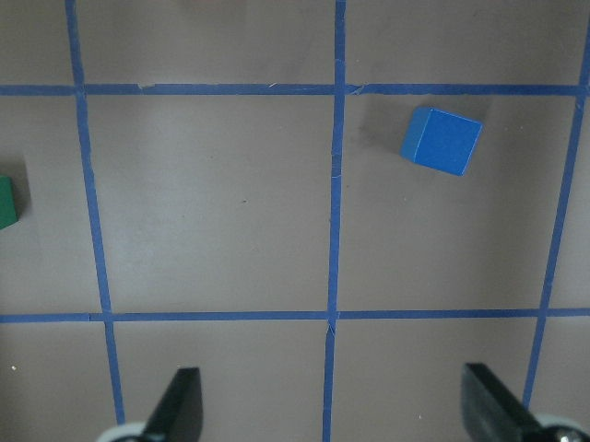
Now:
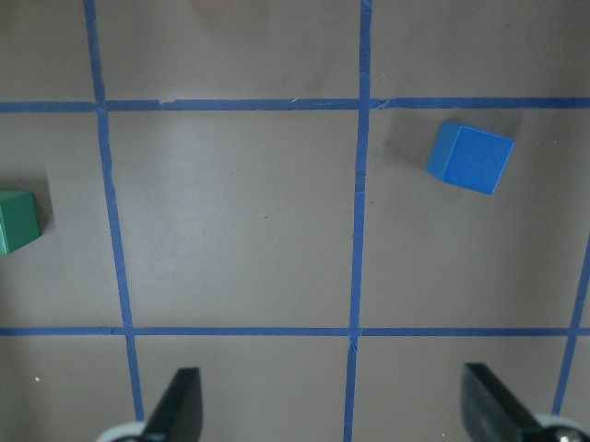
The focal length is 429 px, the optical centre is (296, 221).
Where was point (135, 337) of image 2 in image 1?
[114, 323]
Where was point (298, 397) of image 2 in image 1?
[277, 382]
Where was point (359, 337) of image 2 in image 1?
[337, 320]
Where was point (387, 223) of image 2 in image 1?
[363, 206]
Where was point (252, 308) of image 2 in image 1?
[231, 293]
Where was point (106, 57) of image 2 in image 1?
[85, 41]
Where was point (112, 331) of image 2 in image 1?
[91, 317]
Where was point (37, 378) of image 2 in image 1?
[13, 367]
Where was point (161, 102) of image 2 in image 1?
[140, 86]
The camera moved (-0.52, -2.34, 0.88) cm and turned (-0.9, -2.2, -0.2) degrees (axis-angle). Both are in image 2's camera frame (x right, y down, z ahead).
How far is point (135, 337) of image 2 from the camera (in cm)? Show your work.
In image 1: (114, 323)
Lens distortion: small
Without the rotation = (114, 323) rotated by (0.9, 2.2, 0.2) degrees = (133, 314)
Shift in y = 314 − 337 = -23 px
Pixels from centre = 314 − 221 = 93 px
Depth = (focal length × move down − pixels from centre × move ahead) / shift = (429 × (-2.34) − 93 × 0.88) / (-23) = (-1003.86 − 81.84) / (-23) = -1085.7 / (-23) = 47.2 cm
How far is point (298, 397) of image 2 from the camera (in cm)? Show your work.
In image 1: (277, 382)
Lens distortion: small
Without the rotation = (277, 382) rotated by (0.9, 2.2, 0.2) degrees = (293, 374)
Shift in y = 374 − 397 = -23 px
Pixels from centre = 374 − 221 = 153 px
Depth = (focal length × move down − pixels from centre × move ahead) / shift = (429 × (-2.34) − 153 × 0.88) / (-23) = (-1003.86 − 134.64) / (-23) = -1138.5 / (-23) = 49.5 cm
